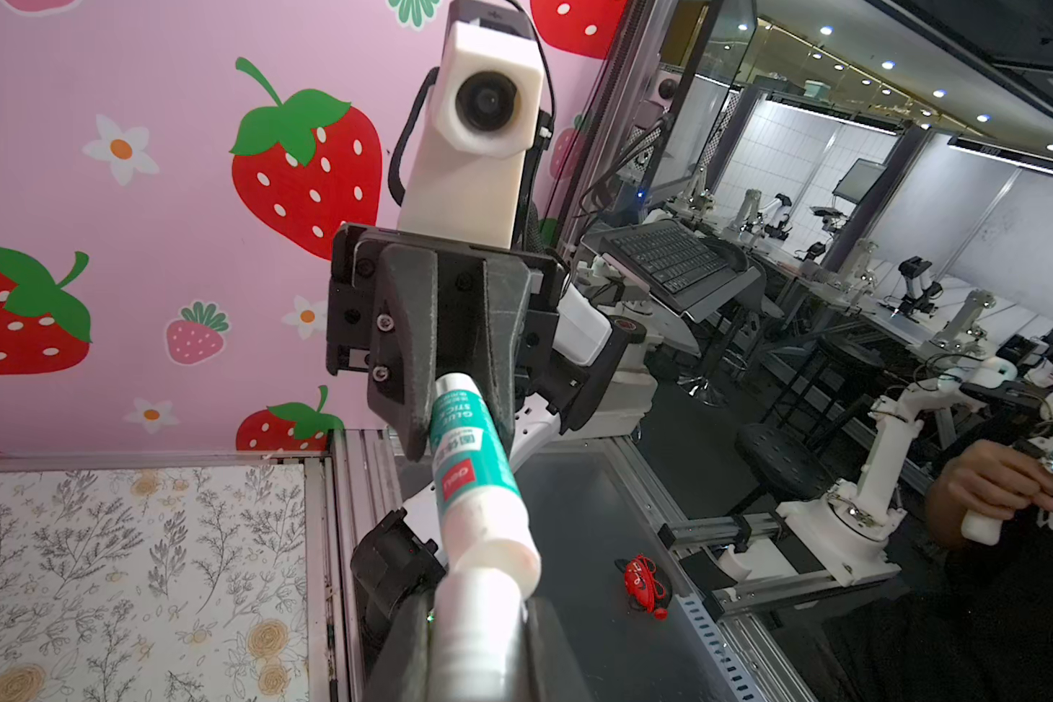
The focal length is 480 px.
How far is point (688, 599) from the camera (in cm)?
69.0
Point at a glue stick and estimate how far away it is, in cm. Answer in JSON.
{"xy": [485, 521], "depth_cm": 9.8}
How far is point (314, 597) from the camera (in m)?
0.55
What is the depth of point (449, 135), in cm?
17.6
